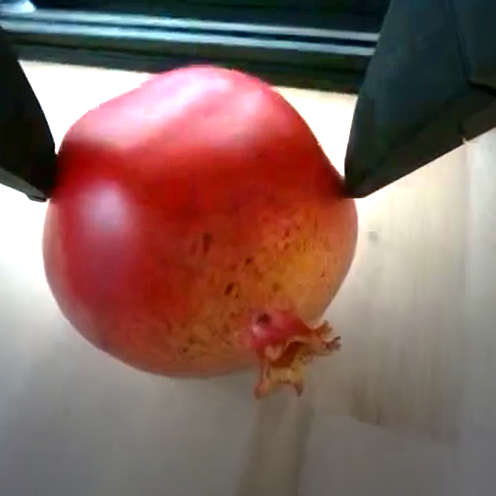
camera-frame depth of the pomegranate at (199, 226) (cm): 9.0
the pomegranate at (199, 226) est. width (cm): 7.1
